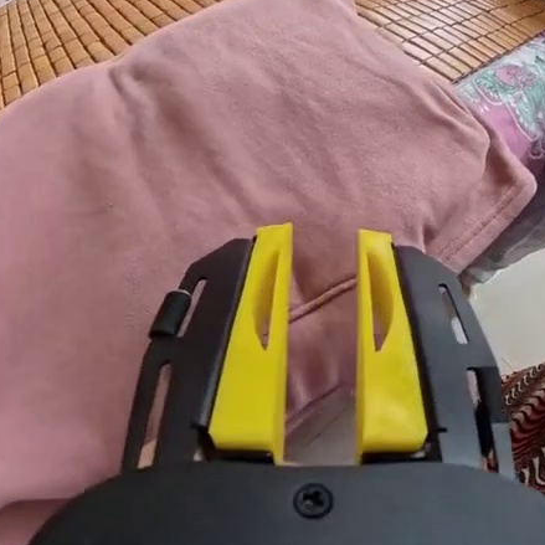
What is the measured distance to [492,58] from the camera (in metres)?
0.32

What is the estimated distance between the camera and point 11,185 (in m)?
0.20

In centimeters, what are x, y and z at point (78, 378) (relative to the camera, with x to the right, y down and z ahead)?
(-10.7, 5.9, 17.6)

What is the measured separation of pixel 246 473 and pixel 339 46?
0.30 metres

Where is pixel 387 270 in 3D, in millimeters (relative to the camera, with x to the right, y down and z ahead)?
(34, 0, 100)

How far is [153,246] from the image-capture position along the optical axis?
0.20 m

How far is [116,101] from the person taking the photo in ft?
0.76

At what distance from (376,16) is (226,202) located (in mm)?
360

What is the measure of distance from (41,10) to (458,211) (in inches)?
29.68

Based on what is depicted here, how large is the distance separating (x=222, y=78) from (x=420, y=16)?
33.6 centimetres

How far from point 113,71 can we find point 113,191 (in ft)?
0.39

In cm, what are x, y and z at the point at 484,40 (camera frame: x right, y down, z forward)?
(27.6, -30.5, 34.0)

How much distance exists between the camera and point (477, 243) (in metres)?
0.23

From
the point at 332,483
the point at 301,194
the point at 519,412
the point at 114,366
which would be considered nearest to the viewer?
the point at 332,483

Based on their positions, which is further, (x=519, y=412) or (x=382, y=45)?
(x=519, y=412)

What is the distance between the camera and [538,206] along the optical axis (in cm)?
35.6

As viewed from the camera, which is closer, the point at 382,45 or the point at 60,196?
the point at 60,196

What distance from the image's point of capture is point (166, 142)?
8.64 inches

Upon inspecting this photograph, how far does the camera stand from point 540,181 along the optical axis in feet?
1.09

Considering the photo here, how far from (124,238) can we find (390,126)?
0.19m

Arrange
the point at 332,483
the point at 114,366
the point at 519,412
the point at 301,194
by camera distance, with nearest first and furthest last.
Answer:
the point at 332,483 → the point at 114,366 → the point at 301,194 → the point at 519,412

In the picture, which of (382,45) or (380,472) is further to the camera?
(382,45)

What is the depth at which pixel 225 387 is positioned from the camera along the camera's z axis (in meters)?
0.07
